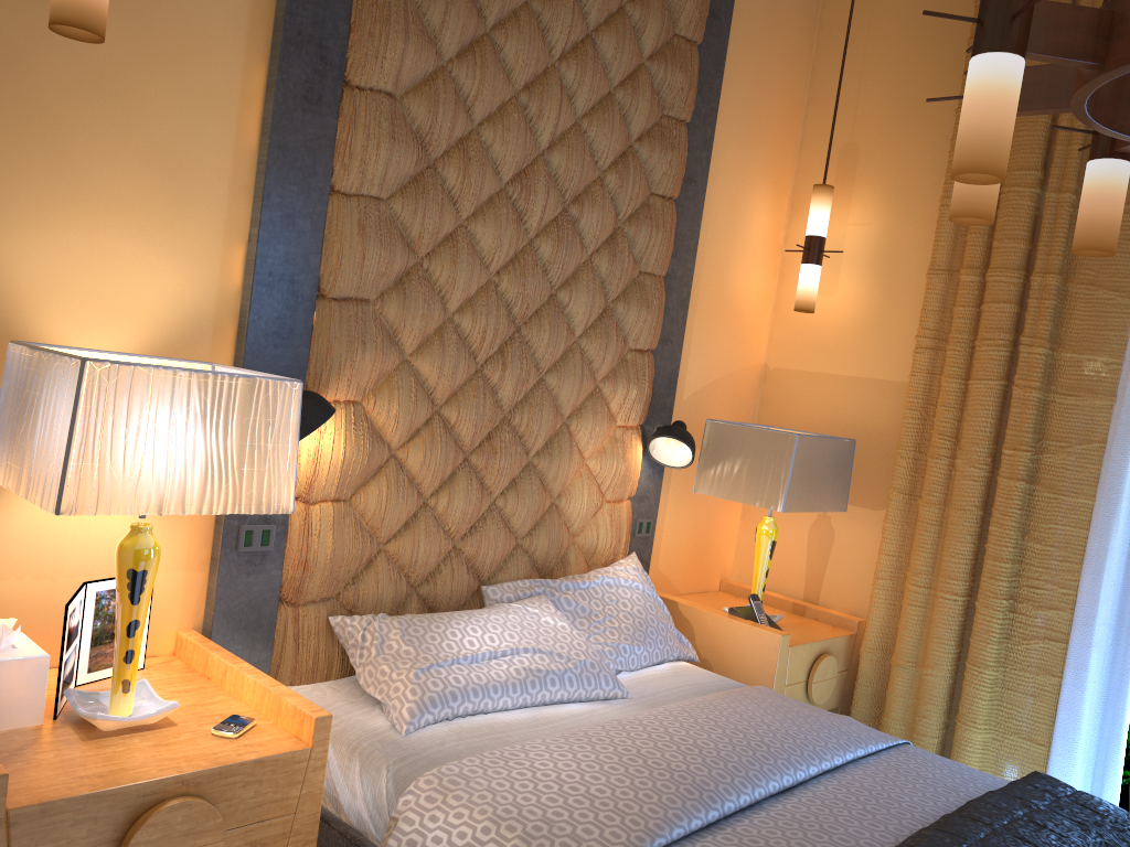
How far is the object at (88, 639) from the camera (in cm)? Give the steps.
Edge pixels: (112, 578), (55, 719)
Actual size ≈ 35.9 cm
Apparent size = √((112 − 55)² + (719 − 578)²) = 152 px
Focal length ≈ 980 px
Distance = focal length × actual size ÷ apparent size = 980 × 35.9 ÷ 152 = 231.5 cm
